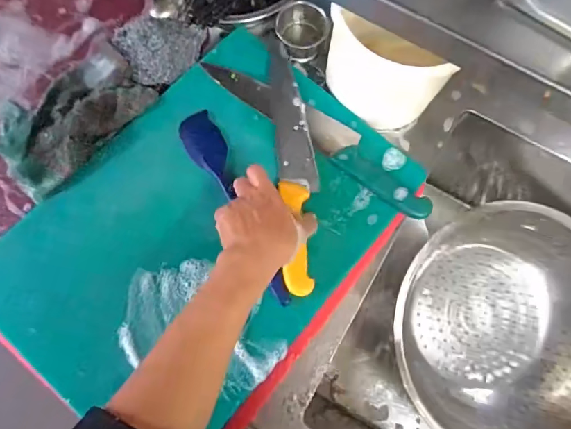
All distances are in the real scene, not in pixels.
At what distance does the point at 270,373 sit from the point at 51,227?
32.2cm

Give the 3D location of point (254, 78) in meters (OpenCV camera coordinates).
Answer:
(-0.043, -0.192, 0.591)

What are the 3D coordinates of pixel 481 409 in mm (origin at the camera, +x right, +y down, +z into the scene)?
(370, 367, 817)

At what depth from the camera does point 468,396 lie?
823 mm

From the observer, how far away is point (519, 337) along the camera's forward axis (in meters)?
0.846

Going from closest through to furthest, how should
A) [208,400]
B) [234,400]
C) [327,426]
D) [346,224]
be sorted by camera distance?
[208,400]
[234,400]
[346,224]
[327,426]

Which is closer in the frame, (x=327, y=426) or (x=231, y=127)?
(x=231, y=127)

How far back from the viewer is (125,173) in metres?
0.546

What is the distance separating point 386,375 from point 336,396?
10.6 cm

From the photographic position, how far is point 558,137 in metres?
0.631

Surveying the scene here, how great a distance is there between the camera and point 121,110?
56.2 cm

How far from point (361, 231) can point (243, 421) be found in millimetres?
265

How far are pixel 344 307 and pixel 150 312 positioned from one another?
24.3 cm

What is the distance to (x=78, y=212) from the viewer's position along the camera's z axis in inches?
20.98

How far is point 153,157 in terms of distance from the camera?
1.806ft

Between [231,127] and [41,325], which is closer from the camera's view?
[41,325]

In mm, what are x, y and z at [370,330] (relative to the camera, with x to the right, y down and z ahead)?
(170, 229, 854)

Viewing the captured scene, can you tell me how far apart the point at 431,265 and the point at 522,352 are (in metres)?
0.250

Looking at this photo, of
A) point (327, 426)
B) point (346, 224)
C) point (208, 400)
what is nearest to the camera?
point (208, 400)

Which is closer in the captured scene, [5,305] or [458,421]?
[5,305]

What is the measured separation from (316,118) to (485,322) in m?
0.568

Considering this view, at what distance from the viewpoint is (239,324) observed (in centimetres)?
39.0

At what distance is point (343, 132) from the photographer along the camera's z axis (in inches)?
22.49
